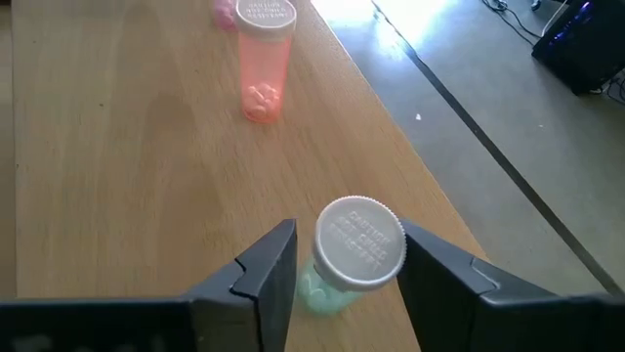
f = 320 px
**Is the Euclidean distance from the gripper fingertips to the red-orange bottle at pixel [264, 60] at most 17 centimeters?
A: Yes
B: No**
A

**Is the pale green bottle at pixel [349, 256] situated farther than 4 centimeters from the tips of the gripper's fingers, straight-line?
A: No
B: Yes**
A

